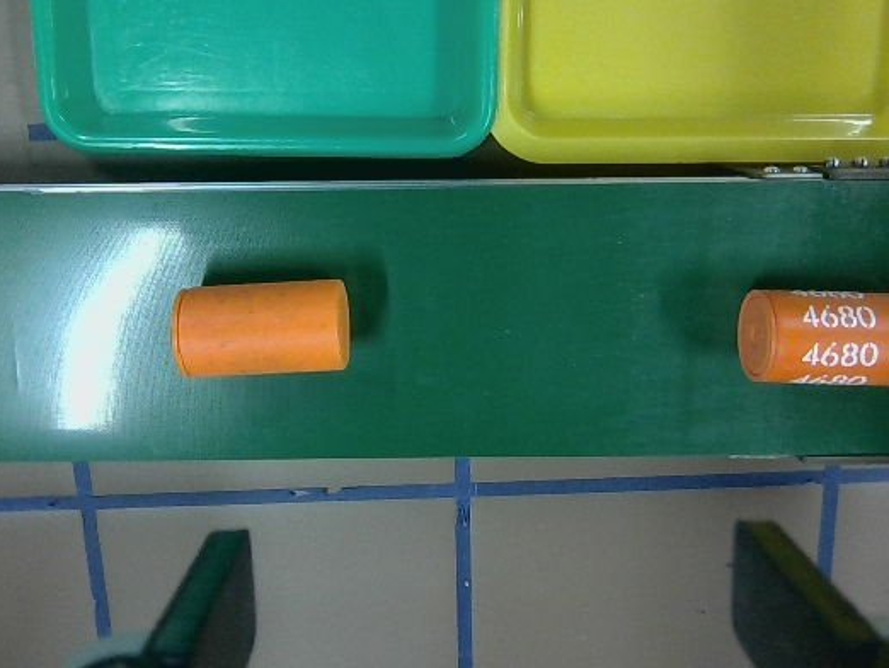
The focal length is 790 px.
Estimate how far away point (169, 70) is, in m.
0.453
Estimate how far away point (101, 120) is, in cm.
45.4
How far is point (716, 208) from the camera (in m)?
0.406
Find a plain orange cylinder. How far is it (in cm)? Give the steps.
Location: (280, 326)
Opposite edges: (172, 333), (350, 324)
Apparent span = sqrt((350 - 172)^2 + (333 - 324)^2) = 178 px
True span ≈ 8.7 cm
Distance from the camera = focal length * true span / apparent span = 790 * 8.7 / 178 = 38.6 cm
